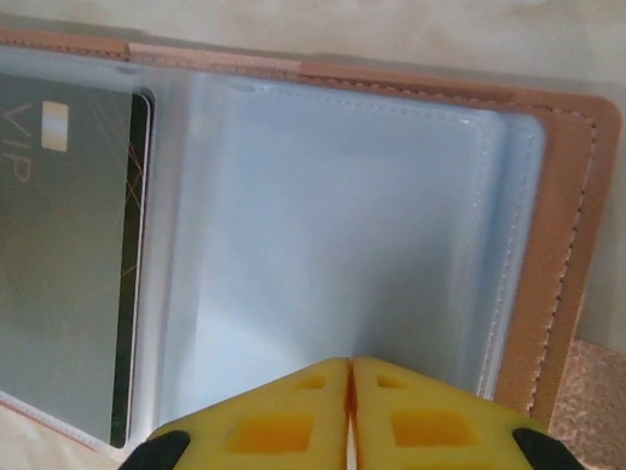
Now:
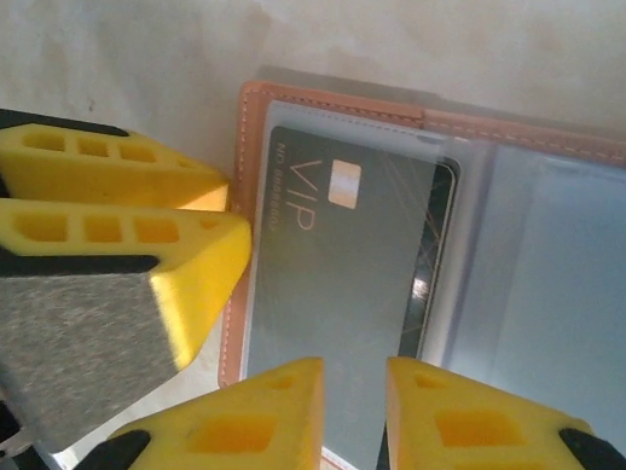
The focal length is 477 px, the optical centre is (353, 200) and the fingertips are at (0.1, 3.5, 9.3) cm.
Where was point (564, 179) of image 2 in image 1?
[249, 99]
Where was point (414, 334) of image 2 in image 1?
[130, 276]
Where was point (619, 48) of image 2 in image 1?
out of view
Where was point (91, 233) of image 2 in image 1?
out of view
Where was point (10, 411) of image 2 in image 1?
out of view
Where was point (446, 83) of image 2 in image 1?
[162, 20]
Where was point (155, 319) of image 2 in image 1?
out of view
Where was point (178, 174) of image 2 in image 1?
out of view
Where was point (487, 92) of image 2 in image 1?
[199, 25]
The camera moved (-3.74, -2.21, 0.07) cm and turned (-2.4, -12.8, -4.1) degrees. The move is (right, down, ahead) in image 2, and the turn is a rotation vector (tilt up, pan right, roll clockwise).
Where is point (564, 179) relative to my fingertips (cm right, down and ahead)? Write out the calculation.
In image 1: (249, 99)
Lens distortion: small
With the camera's turn undone = (249, 99) rotated by (2.4, 12.8, 4.1) degrees = (365, 77)
Parallax in x = 365 - 564 = -199 px
Pixels from centre = 365 - 353 = 12 px
Depth = (focal length * move right - pixels from centre * move ahead) / parallax = (477 * (-3.74) - 12 * 0.07) / (-199) = (-1783.98 - 0.84) / (-199) = -1784.82 / (-199) = 9.0 cm
Right of the camera = (x - centre x) * depth / focal length = (564 - 353) * 9.0 / 477 = 4.0 cm
Down from the camera = (y - centre y) * depth / focal length = (179 - 200) * 9.0 / 477 = -0.4 cm
Offset = (right, down, depth) - fingertips = (4.0, -0.4, 9.0) - (0.1, 3.5, 9.3) = (3.9, -3.9, -0.3) cm
Between the fingers? no
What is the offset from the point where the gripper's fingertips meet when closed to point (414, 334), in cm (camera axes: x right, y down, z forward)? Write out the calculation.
In image 1: (130, 276)
Lens distortion: small
With the camera's turn undone = (130, 276) rotated by (2.4, 12.8, 4.1) degrees = (246, 240)
Parallax in x = 246 - 414 = -168 px
Pixels from centre = 246 - 353 = -107 px
Depth = (focal length * move right - pixels from centre * move ahead) / parallax = (477 * (-3.74) - (-107) * 0.07) / (-168) = (-1783.98 - (-7.49)) / (-168) = -1776.49 / (-168) = 10.6 cm
Right of the camera = (x - centre x) * depth / focal length = (414 - 353) * 10.6 / 477 = 1.4 cm
Down from the camera = (y - centre y) * depth / focal length = (334 - 200) * 10.6 / 477 = 3.0 cm
Offset = (right, down, depth) - fingertips = (1.4, 3.0, 10.6) - (0.1, 3.5, 9.3) = (1.3, -0.5, 1.3) cm
Between the fingers? maybe
